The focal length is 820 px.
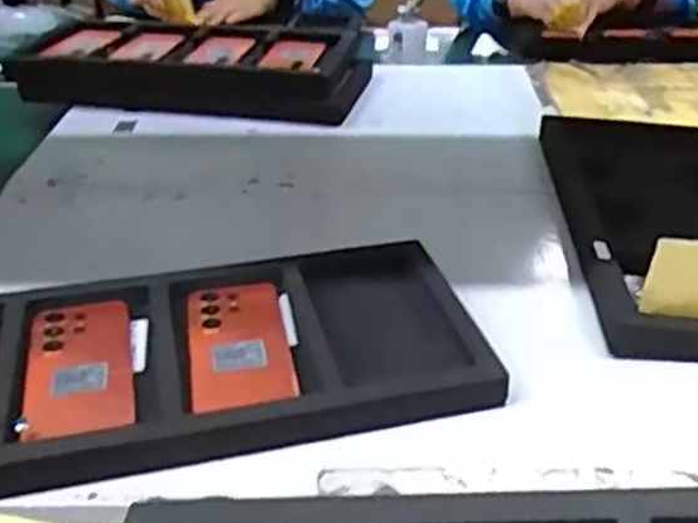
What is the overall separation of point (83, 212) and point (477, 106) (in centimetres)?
58.2

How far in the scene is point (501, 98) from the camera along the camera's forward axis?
120.6 centimetres

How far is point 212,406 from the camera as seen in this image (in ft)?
1.92

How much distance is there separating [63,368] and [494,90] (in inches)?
32.18

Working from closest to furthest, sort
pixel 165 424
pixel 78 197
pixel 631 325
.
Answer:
pixel 165 424 → pixel 631 325 → pixel 78 197

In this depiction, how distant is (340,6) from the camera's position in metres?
1.61

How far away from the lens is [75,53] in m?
1.22

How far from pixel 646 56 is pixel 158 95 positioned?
827 millimetres

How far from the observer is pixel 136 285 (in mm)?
718

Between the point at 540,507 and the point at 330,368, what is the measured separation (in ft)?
0.82

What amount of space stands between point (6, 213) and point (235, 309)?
1.107 feet

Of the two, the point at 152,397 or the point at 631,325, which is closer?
the point at 152,397

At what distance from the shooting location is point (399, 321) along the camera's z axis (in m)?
0.67

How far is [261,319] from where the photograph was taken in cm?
68.6

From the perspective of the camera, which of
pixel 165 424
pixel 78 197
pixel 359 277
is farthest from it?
pixel 78 197

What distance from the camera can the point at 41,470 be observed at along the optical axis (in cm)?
53.1

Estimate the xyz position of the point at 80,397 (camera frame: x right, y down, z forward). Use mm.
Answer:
(-195, 99, 603)

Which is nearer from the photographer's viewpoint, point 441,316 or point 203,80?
point 441,316

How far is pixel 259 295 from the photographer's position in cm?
71.4

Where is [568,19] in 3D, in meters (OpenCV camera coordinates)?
(0.373, -0.412, 1.390)

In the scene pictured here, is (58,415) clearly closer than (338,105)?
Yes

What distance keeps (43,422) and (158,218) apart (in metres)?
0.39

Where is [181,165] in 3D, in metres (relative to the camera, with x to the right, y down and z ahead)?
(-0.190, -0.109, 0.937)
